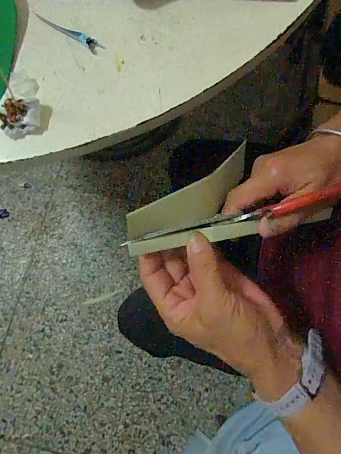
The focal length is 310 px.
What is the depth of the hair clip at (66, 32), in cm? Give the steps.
Endpoints: (34, 13), (97, 51)
Real size ≈ 8.0 cm
Size in pixels = sqrt((97 - 34)^2 + (51 - 13)^2) = 74 px
Distance = focal length * real size / size in pixels = 310 * 8.0 / 74 = 33.5 cm
